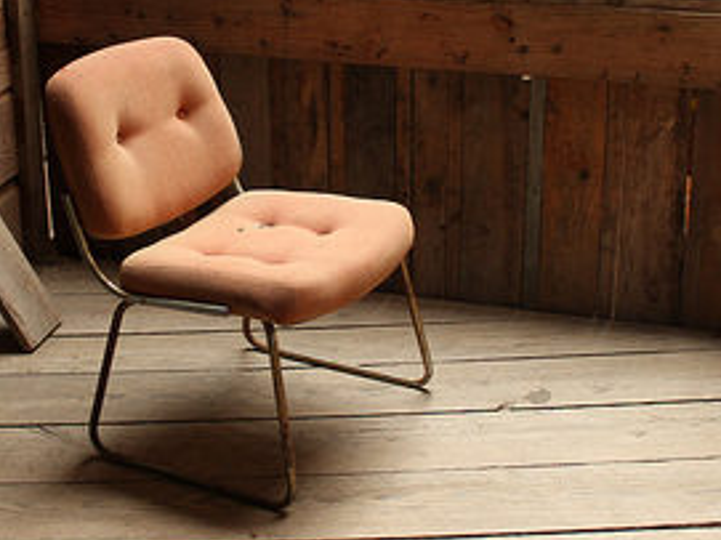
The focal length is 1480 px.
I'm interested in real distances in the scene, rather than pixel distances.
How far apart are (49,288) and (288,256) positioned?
1090 millimetres

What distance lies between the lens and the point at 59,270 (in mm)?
3768

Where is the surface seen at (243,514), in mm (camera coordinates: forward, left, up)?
(2658, 209, -434)

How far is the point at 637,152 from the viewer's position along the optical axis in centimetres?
328

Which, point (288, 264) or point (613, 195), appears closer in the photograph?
point (288, 264)

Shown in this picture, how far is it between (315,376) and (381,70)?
0.74 metres

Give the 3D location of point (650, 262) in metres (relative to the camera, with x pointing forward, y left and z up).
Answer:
(3.37, -0.65, 0.02)

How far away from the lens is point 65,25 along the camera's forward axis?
3582 mm

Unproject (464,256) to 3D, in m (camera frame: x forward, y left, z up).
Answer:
(3.52, -0.24, 0.03)

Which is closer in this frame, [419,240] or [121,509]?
[121,509]

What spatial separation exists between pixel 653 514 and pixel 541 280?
92cm

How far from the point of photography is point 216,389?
3.11m

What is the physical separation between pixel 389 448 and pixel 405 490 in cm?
16

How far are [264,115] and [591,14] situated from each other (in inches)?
33.2

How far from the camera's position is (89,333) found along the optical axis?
11.2 ft

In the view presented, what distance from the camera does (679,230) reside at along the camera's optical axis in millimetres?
3322

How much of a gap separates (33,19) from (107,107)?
3.15 feet

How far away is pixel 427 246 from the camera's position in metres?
3.55

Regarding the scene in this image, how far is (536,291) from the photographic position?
137 inches

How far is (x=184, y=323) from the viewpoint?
3.44 metres

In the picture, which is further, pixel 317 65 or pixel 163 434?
pixel 317 65
